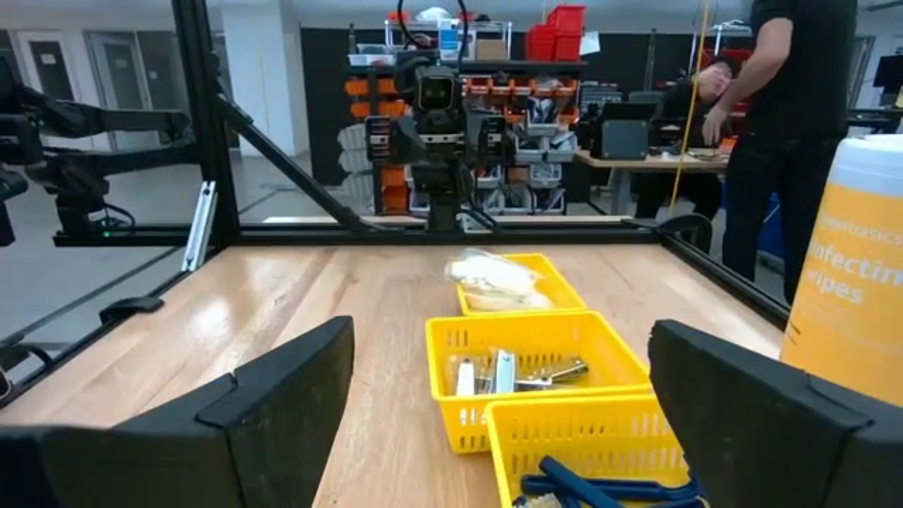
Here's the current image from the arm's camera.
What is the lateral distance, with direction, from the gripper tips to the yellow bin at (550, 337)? right by 7.4cm
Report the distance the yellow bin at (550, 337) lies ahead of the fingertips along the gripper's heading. 25.2cm
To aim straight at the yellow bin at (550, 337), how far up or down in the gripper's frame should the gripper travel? down by 15.0cm
